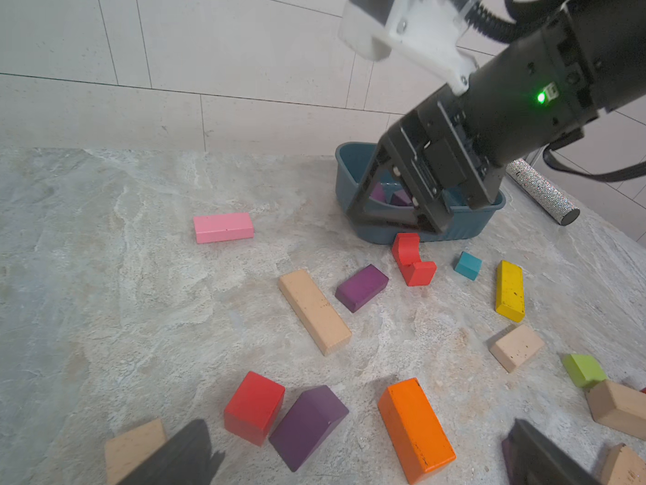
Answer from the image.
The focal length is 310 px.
forward end effector travel left to the orange block located at <413, 429> = 82 mm
forward gap from fingertips along the gripper's axis to the yellow block located at <510, 290> = 252 mm
side offset from the jaws to the purple brick located at <307, 424> = Left 39 mm
end effector lateral offset to the orange block located at <413, 429> = Right 36 mm
the green block located at <583, 370> distance from fingertips = 322 mm
Fingers up or down in cam image for the purple brick located at <307, 424> = Down
the purple brick located at <307, 424> observed depth = 212 mm
